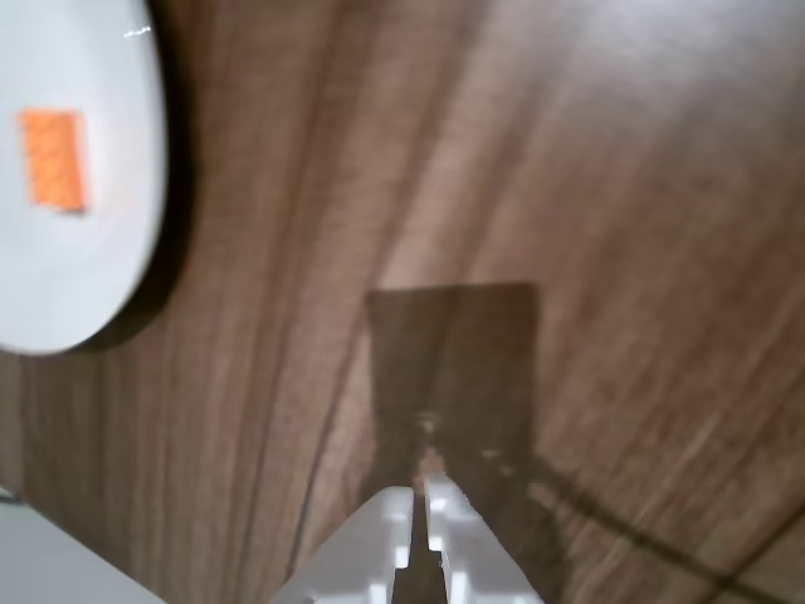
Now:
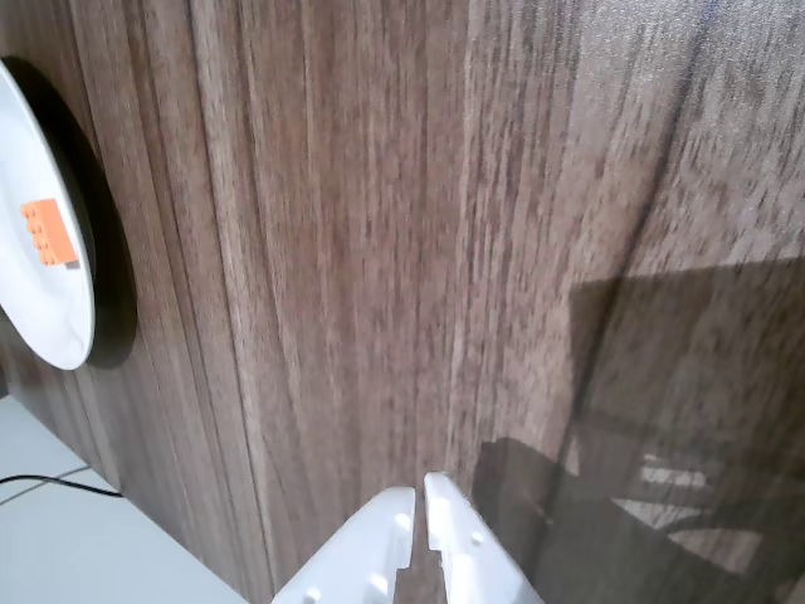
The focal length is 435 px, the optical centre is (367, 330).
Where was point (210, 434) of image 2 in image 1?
[246, 461]
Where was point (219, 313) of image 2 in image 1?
[336, 332]
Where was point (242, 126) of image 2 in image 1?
[498, 136]
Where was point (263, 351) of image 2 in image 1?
[396, 390]
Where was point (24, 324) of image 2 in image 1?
out of view
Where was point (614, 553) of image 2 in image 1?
out of view
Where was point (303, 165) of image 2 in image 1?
[579, 211]
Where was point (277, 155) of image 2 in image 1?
[541, 187]
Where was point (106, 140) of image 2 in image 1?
[213, 66]
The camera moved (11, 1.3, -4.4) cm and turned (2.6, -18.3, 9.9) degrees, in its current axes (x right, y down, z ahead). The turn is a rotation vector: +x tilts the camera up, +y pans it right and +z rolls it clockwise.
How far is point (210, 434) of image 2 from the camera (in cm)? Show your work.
Match in image 1: (246, 461)
Lens distortion: small
Without the rotation = (246, 461) rotated by (-2.6, 18.3, -9.9) degrees = (412, 486)
Disparity in x = 412 - 210 = 202 px
Pixels from centre = 412 - 367 = 45 px
Depth = (focal length * move right - pixels from centre * move ahead) / disparity = (435 * 11 - 45 * (-4.4)) / 202 = (4785 - (-198)) / 202 = 4983 / 202 = 24.7 cm
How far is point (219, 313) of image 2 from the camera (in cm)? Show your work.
Match in image 1: (336, 332)
Lens distortion: small
Without the rotation = (336, 332) rotated by (-2.6, 18.3, -9.9) degrees = (479, 345)
Disparity in x = 479 - 219 = 260 px
Pixels from centre = 479 - 367 = 112 px
Depth = (focal length * move right - pixels from centre * move ahead) / disparity = (435 * 11 - 112 * (-4.4)) / 260 = (4785 - (-492.8)) / 260 = 5277.8 / 260 = 20.3 cm
